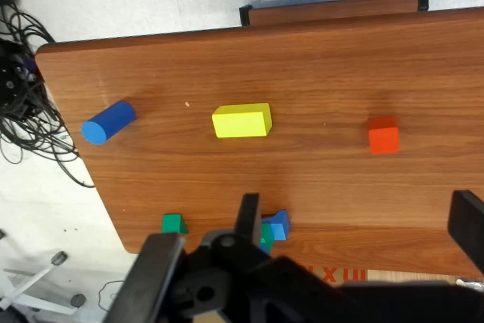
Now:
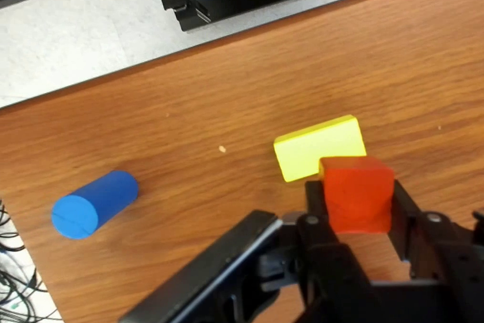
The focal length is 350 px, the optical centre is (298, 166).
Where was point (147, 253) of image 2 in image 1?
[139, 152]
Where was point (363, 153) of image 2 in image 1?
[264, 134]
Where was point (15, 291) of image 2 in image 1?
[63, 126]
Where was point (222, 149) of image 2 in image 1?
[187, 104]
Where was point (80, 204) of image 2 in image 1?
[96, 128]
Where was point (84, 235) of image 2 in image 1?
[99, 143]
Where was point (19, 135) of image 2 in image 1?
[65, 66]
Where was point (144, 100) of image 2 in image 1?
[140, 63]
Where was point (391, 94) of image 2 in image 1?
[297, 96]
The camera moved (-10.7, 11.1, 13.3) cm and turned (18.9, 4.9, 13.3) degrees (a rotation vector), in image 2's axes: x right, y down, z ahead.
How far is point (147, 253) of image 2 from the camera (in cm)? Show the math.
Same point in image 1: (139, 152)
Lens distortion: small
With the camera's turn undone = (139, 152) rotated by (-18.9, -4.9, -13.3) degrees = (105, 318)
Shift in y = 318 − 253 = 65 px
Pixels from centre = 318 − 166 = 152 px
Depth = (focal length × move down − pixels from centre × move ahead) / shift = (350 × 11.1 − 152 × 13.3) / 65 = (3885 − 2021.6) / 65 = 1863.4 / 65 = 28.7 cm
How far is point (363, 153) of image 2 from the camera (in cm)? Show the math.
Same point in image 1: (264, 134)
Lens distortion: small
With the camera's turn undone = (264, 134) rotated by (-18.9, -4.9, -13.3) degrees = (239, 263)
Shift in x = 239 − 363 = -124 px
Pixels from centre = 239 − 298 = -59 px
Depth = (focal length × move right − pixels from centre × move ahead) / shift = (350 × (-10.7) − (-59) × 13.3) / (-124) = (-3745 − (-784.7)) / (-124) = -2960.3 / (-124) = 23.9 cm
